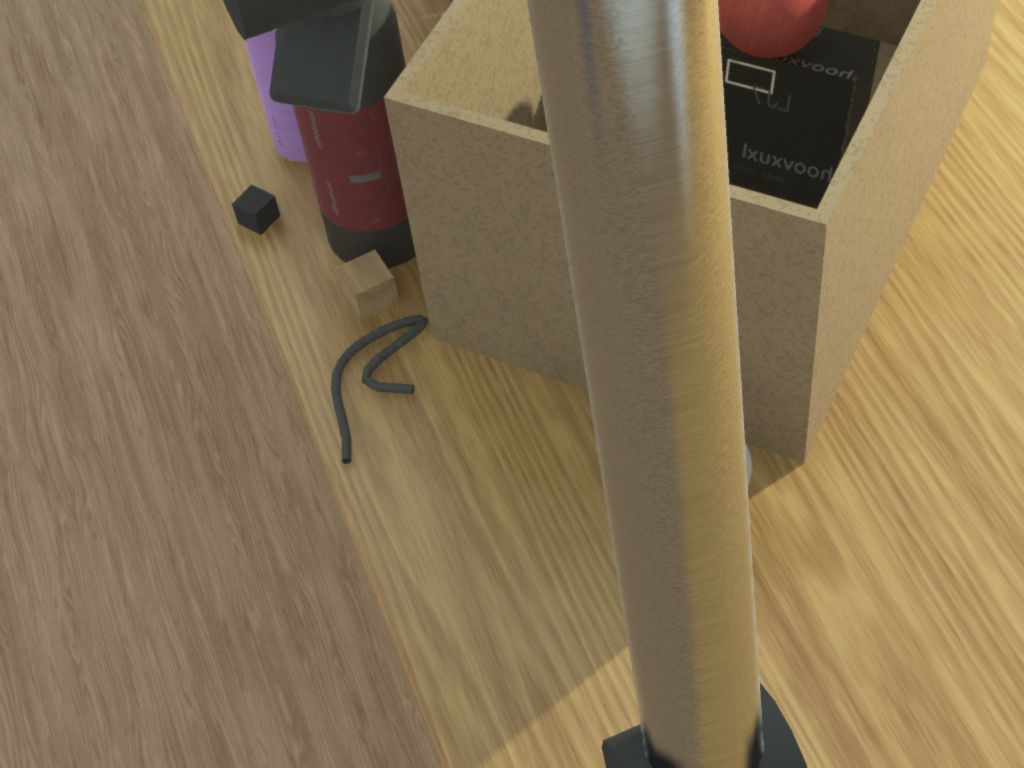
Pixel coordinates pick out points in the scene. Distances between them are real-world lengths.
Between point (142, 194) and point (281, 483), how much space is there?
0.520 metres

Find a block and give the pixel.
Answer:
(256,209)

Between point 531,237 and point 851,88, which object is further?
point 851,88

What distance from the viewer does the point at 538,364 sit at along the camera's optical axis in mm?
1087

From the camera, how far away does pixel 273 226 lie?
1194mm

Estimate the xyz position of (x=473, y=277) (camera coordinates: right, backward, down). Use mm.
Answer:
(-24, -1044, -66)

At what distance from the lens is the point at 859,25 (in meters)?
1.244

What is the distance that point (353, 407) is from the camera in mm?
1093

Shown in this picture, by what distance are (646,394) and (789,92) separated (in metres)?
0.633

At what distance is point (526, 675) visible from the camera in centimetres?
96.8

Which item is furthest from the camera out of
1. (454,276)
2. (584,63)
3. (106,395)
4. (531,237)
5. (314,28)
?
(106,395)

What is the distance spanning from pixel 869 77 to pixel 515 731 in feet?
1.613

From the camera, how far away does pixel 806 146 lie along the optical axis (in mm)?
1115

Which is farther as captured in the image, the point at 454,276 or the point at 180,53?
the point at 180,53

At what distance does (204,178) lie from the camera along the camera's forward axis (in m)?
2.236

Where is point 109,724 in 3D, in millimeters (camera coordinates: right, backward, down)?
(-423, -1771, 358)

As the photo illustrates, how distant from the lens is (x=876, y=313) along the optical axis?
1101 millimetres

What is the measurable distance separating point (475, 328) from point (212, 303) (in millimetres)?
1078
